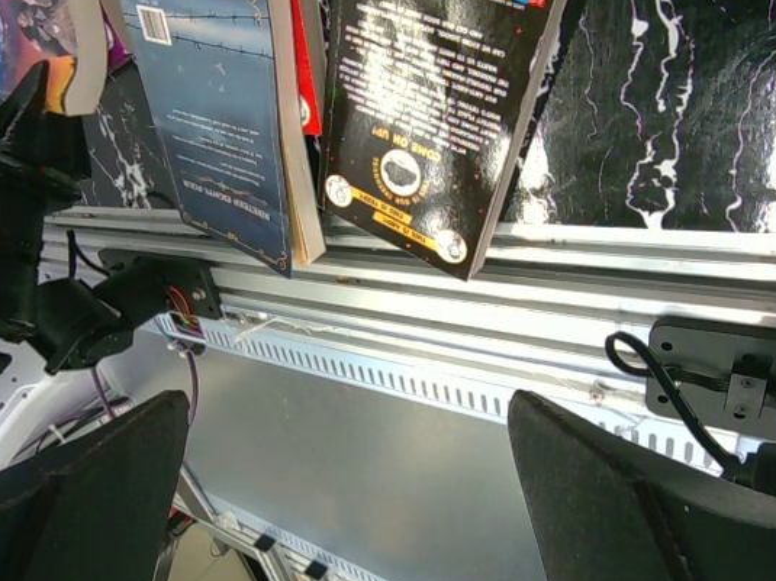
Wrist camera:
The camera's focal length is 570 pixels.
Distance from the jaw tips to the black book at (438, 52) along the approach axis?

Approximately 22.7 cm.

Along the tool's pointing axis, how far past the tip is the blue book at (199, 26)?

30.4 cm in the pointing direction.

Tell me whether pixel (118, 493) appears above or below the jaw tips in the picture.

Pixel (118, 493) appears below the jaw tips in the picture.

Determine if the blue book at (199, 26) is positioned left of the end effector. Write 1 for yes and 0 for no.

1

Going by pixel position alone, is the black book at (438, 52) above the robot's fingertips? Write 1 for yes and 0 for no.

1.

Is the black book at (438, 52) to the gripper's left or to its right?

Pretty sure it's right.

